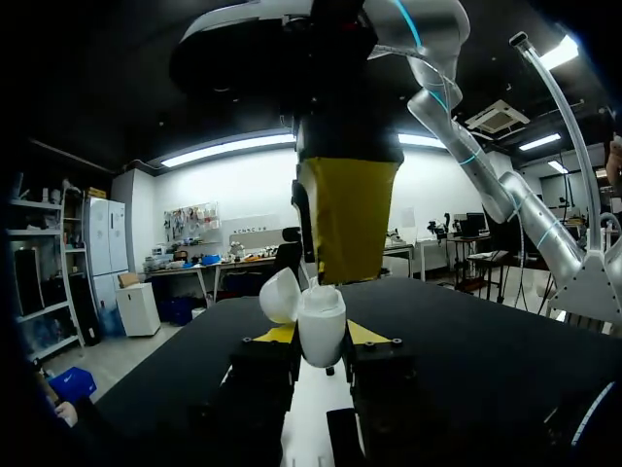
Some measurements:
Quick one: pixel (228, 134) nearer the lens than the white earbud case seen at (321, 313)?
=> No.
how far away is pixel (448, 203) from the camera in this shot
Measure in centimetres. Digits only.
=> 337.7
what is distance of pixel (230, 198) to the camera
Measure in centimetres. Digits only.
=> 298.8
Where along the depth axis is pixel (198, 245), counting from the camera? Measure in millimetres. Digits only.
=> 2889
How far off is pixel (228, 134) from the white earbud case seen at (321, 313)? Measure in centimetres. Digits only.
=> 342.1
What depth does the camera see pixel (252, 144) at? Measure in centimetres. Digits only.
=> 265.0
